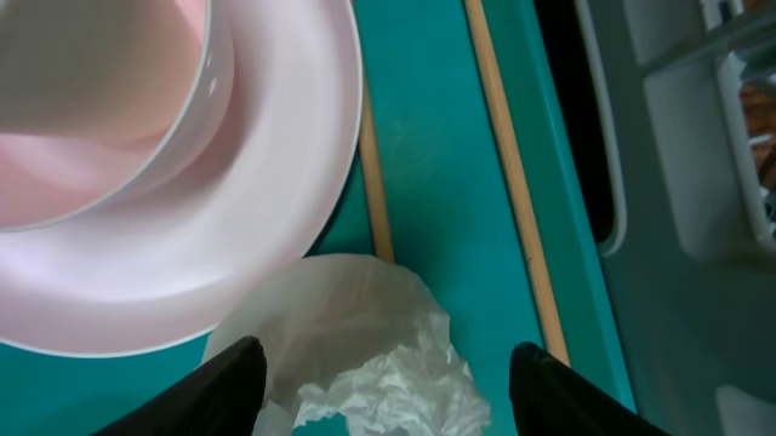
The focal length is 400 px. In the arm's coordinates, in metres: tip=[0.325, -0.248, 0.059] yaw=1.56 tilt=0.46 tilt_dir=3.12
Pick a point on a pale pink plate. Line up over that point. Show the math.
Pale pink plate: pixel (125, 279)
Where the gripper would land: (385, 339)
Error right in the picture ~ -0.099 m
Error up in the picture ~ 0.010 m
Picture right, in the arm's axes = (cos(yaw), sin(yaw)) = (cos(1.56), sin(1.56)) = (0.011, 1.000)
Picture up, in the arm's axes = (-sin(yaw), cos(yaw)) = (-1.000, 0.011)
Move = error right * picture right + error up * picture up = -0.099 * (0.011, 1.000) + 0.010 * (-1.000, 0.011) = (-0.011, -0.099) m
New position = tip + move = (0.325, -0.248) + (-0.011, -0.099) = (0.314, -0.347) m
Distance to move = sqrt((-0.011)**2 + (-0.099)**2) = 0.100 m
Lined up already (within 0.02 m)? 0.100 >= 0.02, so no
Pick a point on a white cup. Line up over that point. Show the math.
White cup: pixel (101, 55)
Where the gripper would land: (385, 339)
Error right in the picture ~ -0.065 m
Error up in the picture ~ 0.070 m
Picture right, in the arm's axes = (cos(yaw), sin(yaw)) = (cos(1.56), sin(1.56)) = (0.011, 1.000)
Picture up, in the arm's axes = (-sin(yaw), cos(yaw)) = (-1.000, 0.011)
Move = error right * picture right + error up * picture up = -0.065 * (0.011, 1.000) + 0.070 * (-1.000, 0.011) = (-0.071, -0.064) m
New position = tip + move = (0.325, -0.248) + (-0.071, -0.064) = (0.254, -0.312) m
Distance to move = sqrt((-0.071)**2 + (-0.064)**2) = 0.096 m
Lined up already (within 0.02 m)? 0.096 >= 0.02, so no
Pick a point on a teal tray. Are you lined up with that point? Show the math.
Teal tray: pixel (66, 395)
Where the gripper would land: (385, 339)
Error right in the picture ~ -0.129 m
Error up in the picture ~ -0.039 m
Picture right, in the arm's axes = (cos(yaw), sin(yaw)) = (cos(1.56), sin(1.56)) = (0.011, 1.000)
Picture up, in the arm's axes = (-sin(yaw), cos(yaw)) = (-1.000, 0.011)
Move = error right * picture right + error up * picture up = -0.129 * (0.011, 1.000) + (-0.039) * (-1.000, 0.011) = (0.038, -0.129) m
New position = tip + move = (0.325, -0.248) + (0.038, -0.129) = (0.363, -0.377) m
Distance to move = sqrt(0.038**2 + (-0.129)**2) = 0.134 m
Lined up (within 0.02 m)? 0.134 >= 0.02, so no
